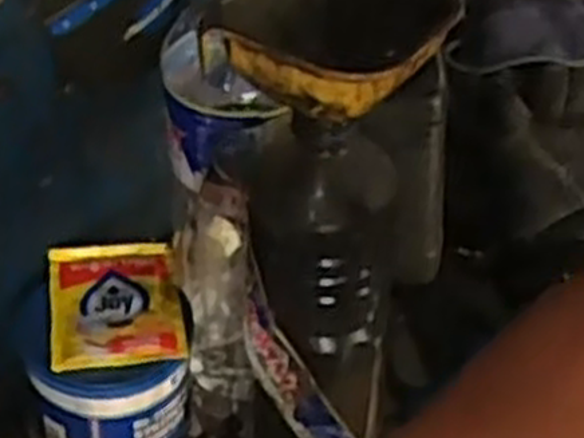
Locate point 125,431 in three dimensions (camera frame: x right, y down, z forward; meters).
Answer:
(-0.099, 0.126, 0.625)

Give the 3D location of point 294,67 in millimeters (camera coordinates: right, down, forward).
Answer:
(0, -63, 447)

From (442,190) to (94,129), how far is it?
240 mm

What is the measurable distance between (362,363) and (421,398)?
135mm

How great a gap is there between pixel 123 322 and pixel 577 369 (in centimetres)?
32.9

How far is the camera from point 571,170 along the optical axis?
0.73 metres

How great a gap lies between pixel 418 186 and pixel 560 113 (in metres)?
0.13

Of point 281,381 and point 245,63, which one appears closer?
point 245,63

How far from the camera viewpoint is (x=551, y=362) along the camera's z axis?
0.36 meters

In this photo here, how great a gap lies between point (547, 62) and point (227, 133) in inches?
12.07

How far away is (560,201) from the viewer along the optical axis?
2.393 ft

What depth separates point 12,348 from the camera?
0.62 metres

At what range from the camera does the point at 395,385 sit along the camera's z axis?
718mm

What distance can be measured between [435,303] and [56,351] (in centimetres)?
28.2

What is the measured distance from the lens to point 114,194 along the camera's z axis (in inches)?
28.35

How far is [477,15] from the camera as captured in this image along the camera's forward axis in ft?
2.66

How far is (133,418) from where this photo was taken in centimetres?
61.5

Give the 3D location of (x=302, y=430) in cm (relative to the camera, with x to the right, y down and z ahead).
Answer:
(0.5, 11.3, 57.1)

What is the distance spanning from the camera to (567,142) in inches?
29.37
